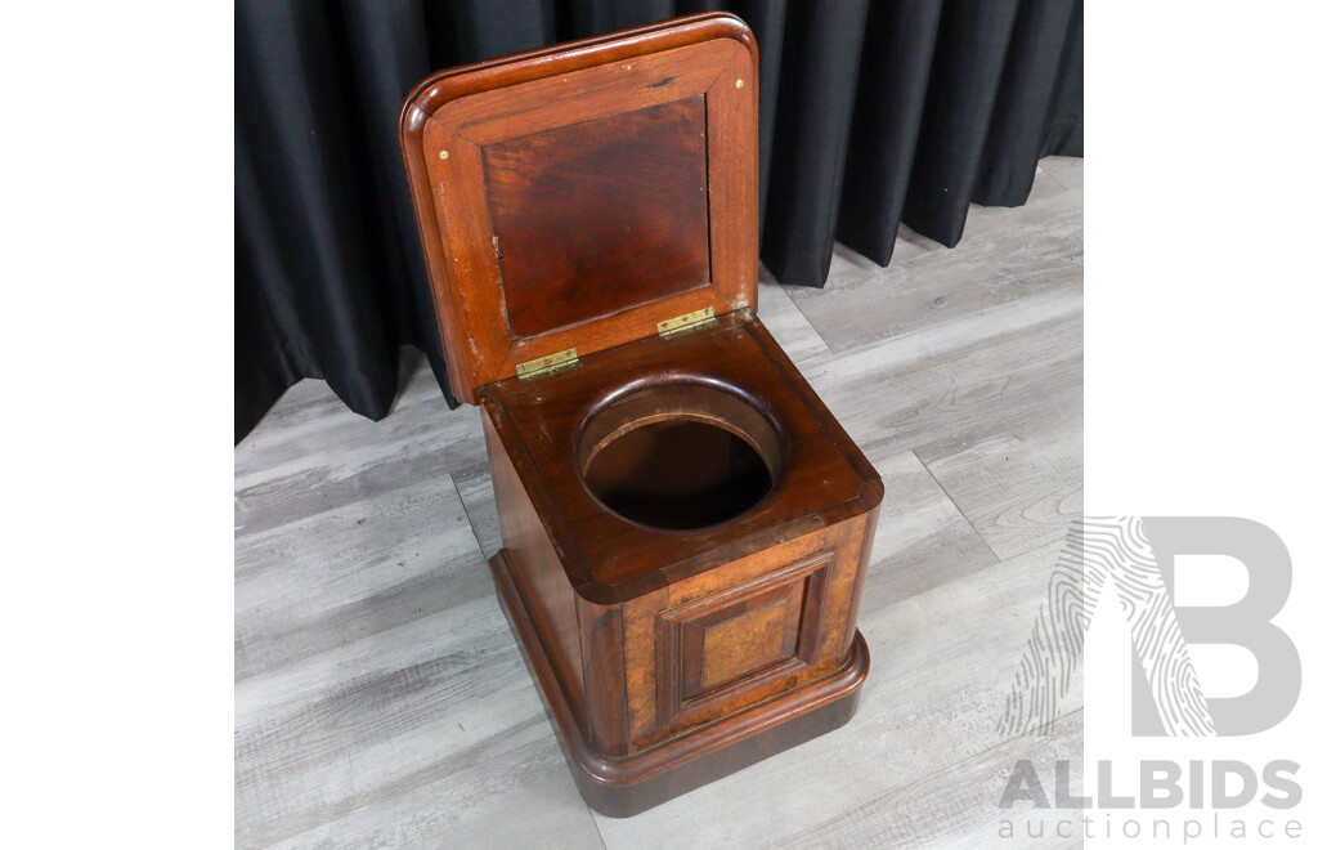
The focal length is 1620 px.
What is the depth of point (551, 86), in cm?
198.3
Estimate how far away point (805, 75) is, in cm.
276.9
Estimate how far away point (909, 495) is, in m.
2.715
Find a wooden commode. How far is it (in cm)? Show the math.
Position in the image: (644, 402)
Opposite edges: (557, 47), (729, 772)
Span in the image = sqrt((729 - 557)**2 + (772 - 47)**2) = 745 px
Physical span ~ 97.7 cm
Distance = focal length * physical span / span in the image = 1620 * 97.7 / 745 = 212.4 cm
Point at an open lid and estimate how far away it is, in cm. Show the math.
Position in the image: (587, 192)
Opposite edges: (434, 295), (756, 74)
Span in the image = sqrt((756 - 434)**2 + (295 - 74)**2) = 391 px
Physical span ~ 50.1 cm
Distance = focal length * physical span / span in the image = 1620 * 50.1 / 391 = 207.6 cm
